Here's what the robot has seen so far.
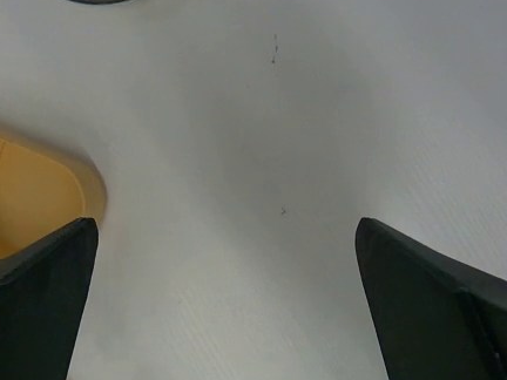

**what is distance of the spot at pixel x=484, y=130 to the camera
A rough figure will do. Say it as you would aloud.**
thirty-five centimetres

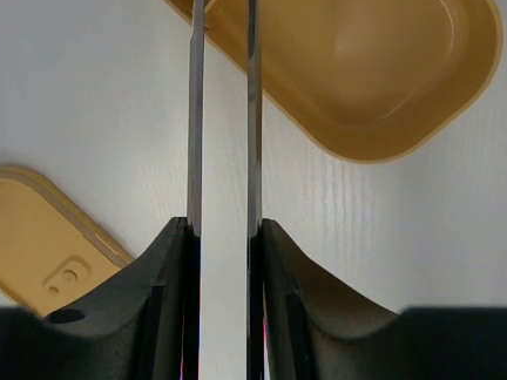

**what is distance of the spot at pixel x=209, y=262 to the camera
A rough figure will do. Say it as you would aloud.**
thirty-two centimetres

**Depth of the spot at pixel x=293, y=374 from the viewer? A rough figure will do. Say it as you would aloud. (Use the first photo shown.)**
thirty-eight centimetres

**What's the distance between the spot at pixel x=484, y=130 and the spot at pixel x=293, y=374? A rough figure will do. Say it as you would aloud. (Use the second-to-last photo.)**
twenty-four centimetres

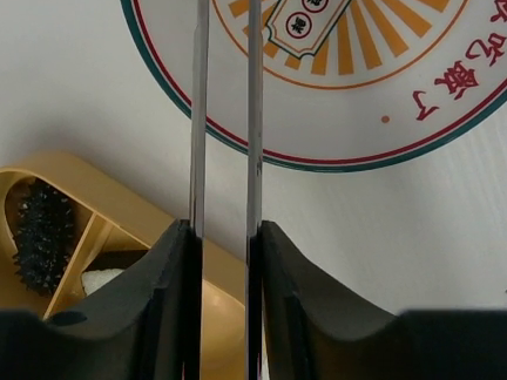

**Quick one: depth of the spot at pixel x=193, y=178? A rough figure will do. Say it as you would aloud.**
twenty-six centimetres

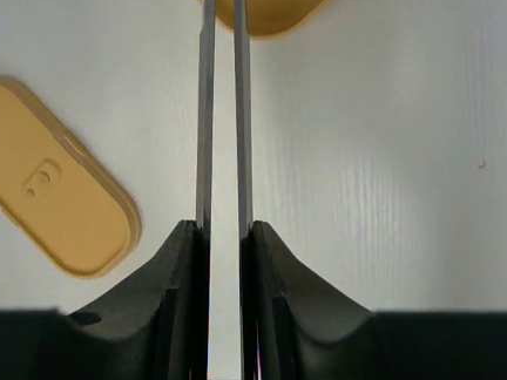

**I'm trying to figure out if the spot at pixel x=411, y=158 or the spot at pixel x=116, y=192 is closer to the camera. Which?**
the spot at pixel x=411, y=158

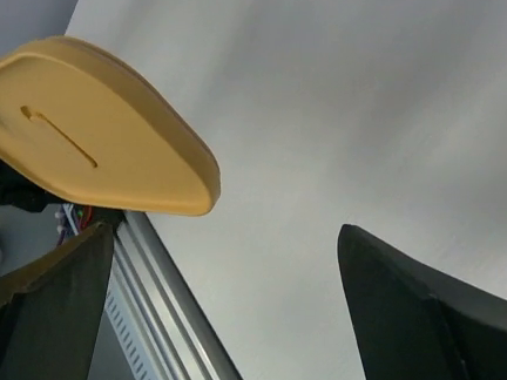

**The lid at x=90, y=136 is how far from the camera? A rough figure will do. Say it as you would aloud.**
twenty centimetres

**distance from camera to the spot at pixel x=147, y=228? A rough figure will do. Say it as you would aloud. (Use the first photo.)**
thirty-nine centimetres

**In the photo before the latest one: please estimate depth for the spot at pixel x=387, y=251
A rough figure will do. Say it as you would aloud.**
thirty-four centimetres

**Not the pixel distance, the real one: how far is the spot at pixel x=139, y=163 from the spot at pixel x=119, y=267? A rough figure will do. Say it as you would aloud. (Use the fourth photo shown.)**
ten centimetres

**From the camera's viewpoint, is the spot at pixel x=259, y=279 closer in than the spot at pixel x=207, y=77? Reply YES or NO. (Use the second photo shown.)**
YES

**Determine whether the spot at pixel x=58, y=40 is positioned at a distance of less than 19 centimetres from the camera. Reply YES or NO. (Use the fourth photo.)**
NO

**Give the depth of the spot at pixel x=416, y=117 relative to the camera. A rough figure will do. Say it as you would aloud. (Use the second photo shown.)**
twenty-five centimetres

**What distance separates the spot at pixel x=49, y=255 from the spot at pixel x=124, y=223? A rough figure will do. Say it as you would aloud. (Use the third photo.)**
six centimetres

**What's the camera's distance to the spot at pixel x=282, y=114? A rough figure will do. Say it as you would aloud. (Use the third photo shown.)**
twenty-four centimetres

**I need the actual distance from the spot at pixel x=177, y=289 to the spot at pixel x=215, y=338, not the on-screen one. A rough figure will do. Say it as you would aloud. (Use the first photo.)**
five centimetres

